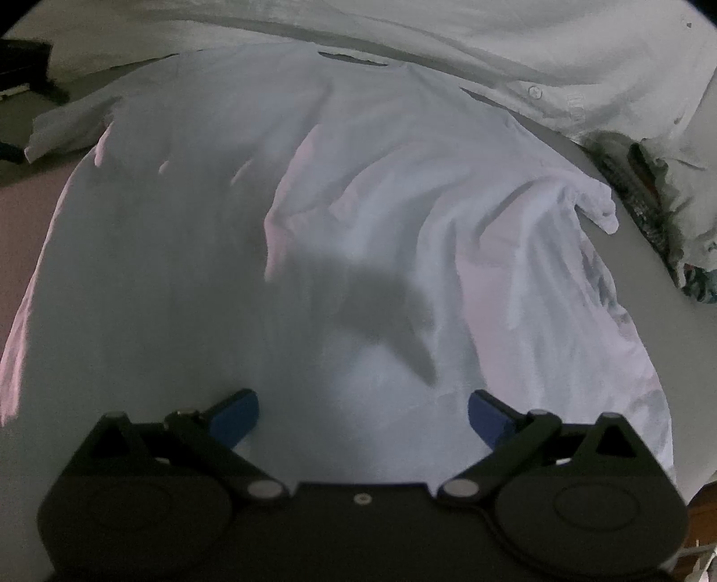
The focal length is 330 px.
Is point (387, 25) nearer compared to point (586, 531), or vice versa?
point (586, 531)

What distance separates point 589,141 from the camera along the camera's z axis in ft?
1.676

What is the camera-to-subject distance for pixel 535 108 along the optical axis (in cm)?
48.1

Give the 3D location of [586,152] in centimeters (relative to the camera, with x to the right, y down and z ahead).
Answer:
(45.6, -32.2, 51.8)

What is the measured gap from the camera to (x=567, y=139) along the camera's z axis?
0.520 meters

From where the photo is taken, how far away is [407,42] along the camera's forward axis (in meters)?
0.385

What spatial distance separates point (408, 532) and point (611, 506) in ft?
0.125

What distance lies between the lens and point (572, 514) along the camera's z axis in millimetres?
41

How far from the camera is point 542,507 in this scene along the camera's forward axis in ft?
0.146

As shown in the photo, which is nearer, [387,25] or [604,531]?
[604,531]

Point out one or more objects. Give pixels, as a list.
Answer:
- dark patterned cloth (650, 210)
- white T-shirt (359, 215)

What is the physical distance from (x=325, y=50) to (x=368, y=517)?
22.09 inches

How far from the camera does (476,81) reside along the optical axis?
44.6 cm

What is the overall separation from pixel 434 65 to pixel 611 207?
35.0 cm

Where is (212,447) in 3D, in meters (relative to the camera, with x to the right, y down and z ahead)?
(-0.037, 0.033, 0.069)

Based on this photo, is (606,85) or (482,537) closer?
(482,537)

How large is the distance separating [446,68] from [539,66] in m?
0.170

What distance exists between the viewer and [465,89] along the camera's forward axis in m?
0.463
